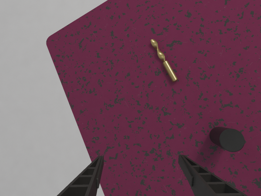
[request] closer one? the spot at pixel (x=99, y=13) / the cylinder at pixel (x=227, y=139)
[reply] the cylinder at pixel (x=227, y=139)
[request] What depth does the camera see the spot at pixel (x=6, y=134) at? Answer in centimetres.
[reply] about 40.2cm
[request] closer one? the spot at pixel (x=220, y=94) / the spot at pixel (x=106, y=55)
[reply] the spot at pixel (x=220, y=94)
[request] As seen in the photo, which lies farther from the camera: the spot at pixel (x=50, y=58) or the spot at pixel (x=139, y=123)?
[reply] the spot at pixel (x=50, y=58)
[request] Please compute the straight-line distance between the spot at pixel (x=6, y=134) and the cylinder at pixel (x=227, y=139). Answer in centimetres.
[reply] about 45.7cm
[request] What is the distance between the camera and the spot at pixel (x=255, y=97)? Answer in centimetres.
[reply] about 29.7cm
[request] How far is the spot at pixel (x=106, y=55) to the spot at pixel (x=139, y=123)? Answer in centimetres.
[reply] about 16.1cm
